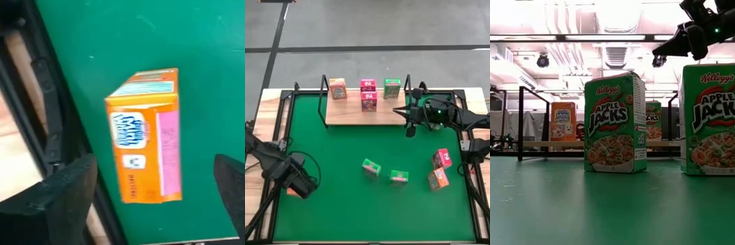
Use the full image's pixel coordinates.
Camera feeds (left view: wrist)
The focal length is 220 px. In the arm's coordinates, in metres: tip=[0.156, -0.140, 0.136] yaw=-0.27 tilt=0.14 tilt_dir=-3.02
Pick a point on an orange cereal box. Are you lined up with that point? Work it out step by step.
Orange cereal box: pixel (144, 136)
Going straight down, the gripper lands at: (157, 147)
Gap right in the picture ≈ -0.008 m
Gap up in the picture ≈ 0.006 m
Picture right, in the arm's axes = (cos(yaw), sin(yaw)) = (cos(-0.27), sin(-0.27)) = (0.964, -0.267)
Picture up, in the arm's axes = (-sin(yaw), cos(yaw)) = (0.267, 0.964)
Move = gap right * picture right + gap up * picture up = -0.008 * (0.964, -0.267) + 0.006 * (0.267, 0.964) = (-0.006, 0.008) m
New position = tip + move = (0.156, -0.140) + (-0.006, 0.008) = (0.150, -0.132) m
Distance to move = sqrt((-0.006)^2 + 0.008^2) = 0.010 m
Lined up (within 0.02 m)? 0.010 < 0.02, so yes
